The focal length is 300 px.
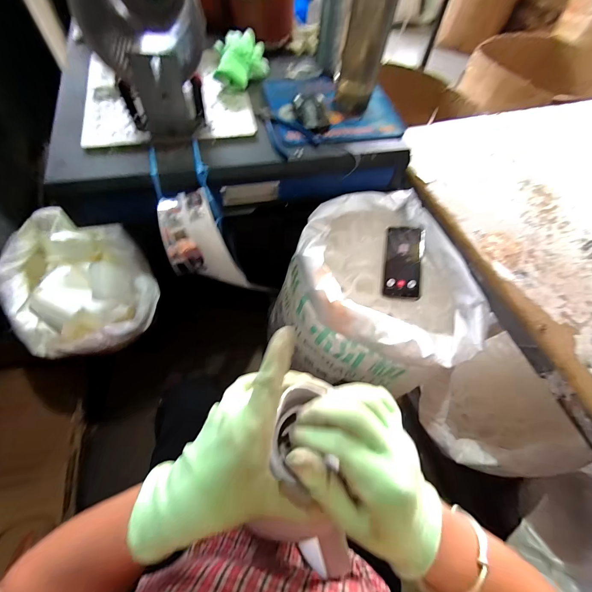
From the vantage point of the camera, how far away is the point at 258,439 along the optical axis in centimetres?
21.7

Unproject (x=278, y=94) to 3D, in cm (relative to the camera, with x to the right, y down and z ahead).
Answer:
(-3.6, -42.3, 63.1)

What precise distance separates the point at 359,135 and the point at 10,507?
3.998 feet

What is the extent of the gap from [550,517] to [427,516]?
66.5 centimetres

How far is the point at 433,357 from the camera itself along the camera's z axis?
52.0 cm

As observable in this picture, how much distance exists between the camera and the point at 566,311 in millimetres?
518

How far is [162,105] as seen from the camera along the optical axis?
490 millimetres

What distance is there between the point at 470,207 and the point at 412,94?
95.3cm

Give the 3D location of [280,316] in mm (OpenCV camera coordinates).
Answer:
(-38, 50, 737)

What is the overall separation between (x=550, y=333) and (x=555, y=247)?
21.2cm

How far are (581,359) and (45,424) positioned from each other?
1.228 meters

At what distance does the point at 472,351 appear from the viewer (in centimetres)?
54.0

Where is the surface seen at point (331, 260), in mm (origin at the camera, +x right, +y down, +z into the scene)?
(76, -76, 641)

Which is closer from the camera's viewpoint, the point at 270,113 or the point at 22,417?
the point at 270,113

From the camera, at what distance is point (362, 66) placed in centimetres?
58.1

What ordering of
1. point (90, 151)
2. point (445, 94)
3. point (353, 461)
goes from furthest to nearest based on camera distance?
point (445, 94) → point (90, 151) → point (353, 461)

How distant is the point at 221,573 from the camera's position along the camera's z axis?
268mm

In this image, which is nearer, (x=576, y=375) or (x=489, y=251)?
(x=576, y=375)

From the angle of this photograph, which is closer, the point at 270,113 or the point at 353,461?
the point at 353,461

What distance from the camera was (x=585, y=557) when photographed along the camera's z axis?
573 millimetres

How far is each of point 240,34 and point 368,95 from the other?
31.4cm

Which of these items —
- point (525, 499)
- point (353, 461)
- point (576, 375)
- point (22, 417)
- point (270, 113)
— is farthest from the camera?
point (22, 417)

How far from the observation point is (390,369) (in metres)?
0.560
